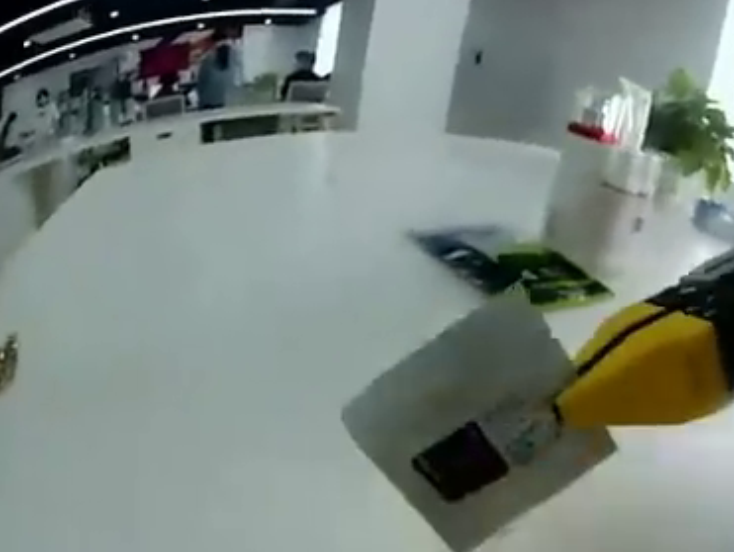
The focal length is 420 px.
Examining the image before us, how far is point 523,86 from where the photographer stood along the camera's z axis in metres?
2.865

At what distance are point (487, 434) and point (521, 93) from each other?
10.994 feet

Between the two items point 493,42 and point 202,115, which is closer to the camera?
point 202,115

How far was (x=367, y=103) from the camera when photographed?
2.674 meters

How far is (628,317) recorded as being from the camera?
0.365ft

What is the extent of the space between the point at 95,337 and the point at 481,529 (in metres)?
0.257

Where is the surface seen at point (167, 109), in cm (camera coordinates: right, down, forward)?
(-192.7, -165.7, 344.9)

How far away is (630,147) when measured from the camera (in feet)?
1.088

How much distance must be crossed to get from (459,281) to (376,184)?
284mm

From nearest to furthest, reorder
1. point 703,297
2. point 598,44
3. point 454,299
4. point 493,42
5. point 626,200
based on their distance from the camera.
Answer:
point 703,297, point 454,299, point 626,200, point 598,44, point 493,42

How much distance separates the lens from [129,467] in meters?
0.147

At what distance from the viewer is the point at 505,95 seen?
304.1cm

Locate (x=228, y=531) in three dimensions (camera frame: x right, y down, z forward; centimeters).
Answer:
(-5.5, 8.6, 12.5)

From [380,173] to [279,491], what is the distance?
53.9 centimetres

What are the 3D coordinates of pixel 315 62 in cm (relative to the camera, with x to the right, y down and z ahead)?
(-64.2, -229.2, 404.6)

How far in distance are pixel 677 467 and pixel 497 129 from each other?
134.67 inches

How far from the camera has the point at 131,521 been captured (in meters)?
0.125

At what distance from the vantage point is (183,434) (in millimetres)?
167

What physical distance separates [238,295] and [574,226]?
0.931 ft

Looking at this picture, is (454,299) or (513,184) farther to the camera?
(513,184)

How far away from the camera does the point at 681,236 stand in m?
0.549

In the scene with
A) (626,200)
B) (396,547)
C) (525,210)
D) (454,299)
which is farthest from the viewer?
(525,210)
